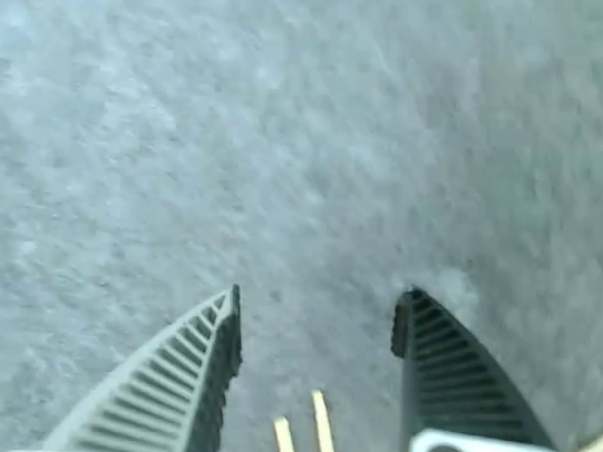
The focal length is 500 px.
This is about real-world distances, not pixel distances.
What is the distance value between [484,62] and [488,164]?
0.134ft

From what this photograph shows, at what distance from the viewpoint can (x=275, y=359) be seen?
209 mm

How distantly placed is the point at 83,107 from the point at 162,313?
8.6cm

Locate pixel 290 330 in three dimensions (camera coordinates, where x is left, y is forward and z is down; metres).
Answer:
(0.005, 0.208, 0.043)

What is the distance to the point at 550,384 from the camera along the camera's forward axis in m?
0.224

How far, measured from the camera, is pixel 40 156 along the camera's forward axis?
0.623 ft

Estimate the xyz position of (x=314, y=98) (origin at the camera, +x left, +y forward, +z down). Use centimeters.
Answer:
(-0.5, 20.0, -5.1)

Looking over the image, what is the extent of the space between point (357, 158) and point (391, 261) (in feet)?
0.147

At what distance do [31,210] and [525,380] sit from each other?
0.216m

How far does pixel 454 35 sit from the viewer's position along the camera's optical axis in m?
0.204

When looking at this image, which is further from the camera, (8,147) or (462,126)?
(462,126)

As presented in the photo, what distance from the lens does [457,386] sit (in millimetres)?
94

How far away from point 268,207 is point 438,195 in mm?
71

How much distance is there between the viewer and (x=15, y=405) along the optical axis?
0.198 meters

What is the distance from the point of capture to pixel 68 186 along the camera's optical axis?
0.192m

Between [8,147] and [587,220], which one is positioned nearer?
[8,147]

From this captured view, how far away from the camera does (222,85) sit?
0.195 metres

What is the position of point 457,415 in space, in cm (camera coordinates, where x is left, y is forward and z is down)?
(-2.6, 8.6, 3.2)

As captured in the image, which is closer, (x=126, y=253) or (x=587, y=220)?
(x=126, y=253)

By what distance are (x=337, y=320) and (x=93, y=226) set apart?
0.105m

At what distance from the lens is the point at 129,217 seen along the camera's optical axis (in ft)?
0.644
